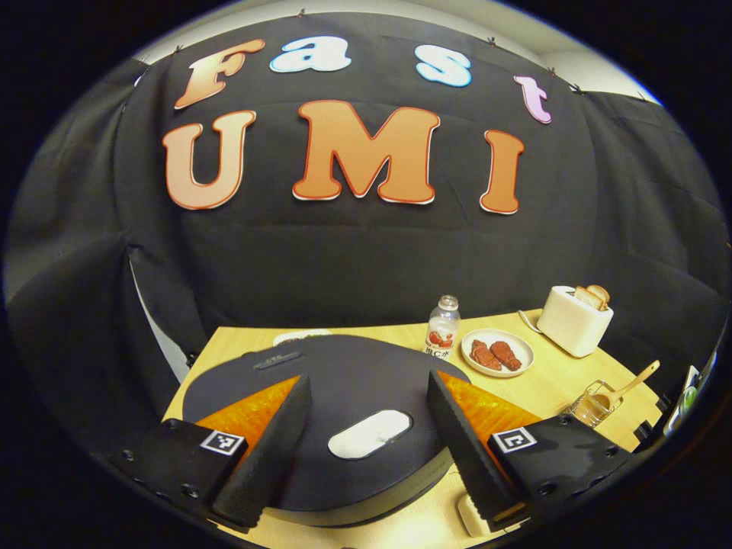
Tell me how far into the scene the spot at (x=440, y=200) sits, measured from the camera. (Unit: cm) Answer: 59.8 cm.
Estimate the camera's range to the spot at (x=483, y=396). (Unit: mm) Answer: 105 mm.
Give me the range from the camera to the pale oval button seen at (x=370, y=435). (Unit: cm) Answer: 11.4 cm.
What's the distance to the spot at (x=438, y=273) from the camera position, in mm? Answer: 687 mm.
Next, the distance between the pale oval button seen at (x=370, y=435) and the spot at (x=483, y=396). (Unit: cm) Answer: 6.9 cm.
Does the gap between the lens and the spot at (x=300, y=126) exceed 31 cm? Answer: Yep.
